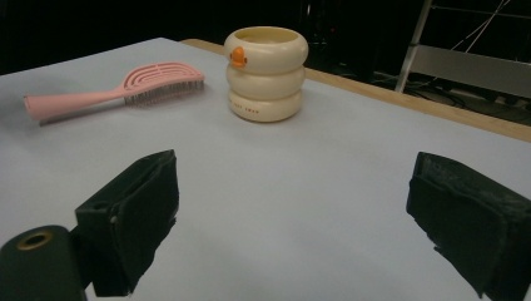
Prompt: Answer false or true: the pink handle is to the left of the cup.
Response: true

Prompt: Assuming the lens faces north, is the cup east or west of the pink handle?
Response: east

